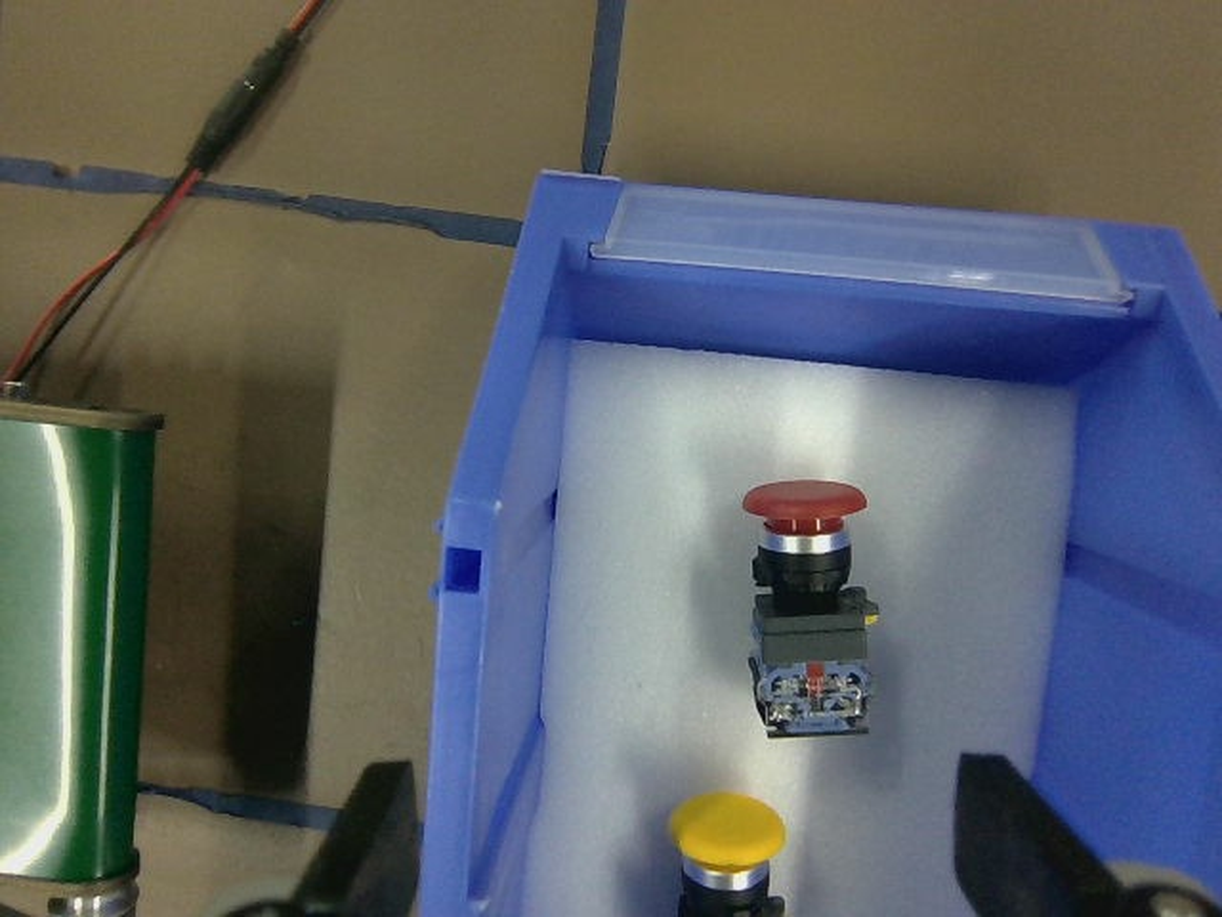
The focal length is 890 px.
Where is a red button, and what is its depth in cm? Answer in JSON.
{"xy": [802, 505], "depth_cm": 27.3}
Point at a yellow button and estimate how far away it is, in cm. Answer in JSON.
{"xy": [726, 831], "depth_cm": 29.2}
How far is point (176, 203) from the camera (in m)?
0.338
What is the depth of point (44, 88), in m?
0.338
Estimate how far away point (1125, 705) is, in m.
0.264
